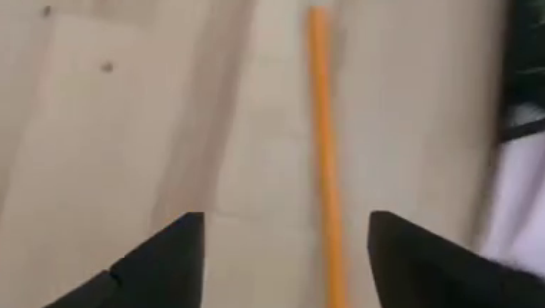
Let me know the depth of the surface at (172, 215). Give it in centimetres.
20.8
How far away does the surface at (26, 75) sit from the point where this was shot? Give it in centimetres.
20.7
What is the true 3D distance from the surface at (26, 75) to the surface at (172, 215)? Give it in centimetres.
9.4
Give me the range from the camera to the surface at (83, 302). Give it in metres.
0.063
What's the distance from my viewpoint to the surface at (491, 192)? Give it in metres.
0.230
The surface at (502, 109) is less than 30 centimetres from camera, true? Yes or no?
Yes
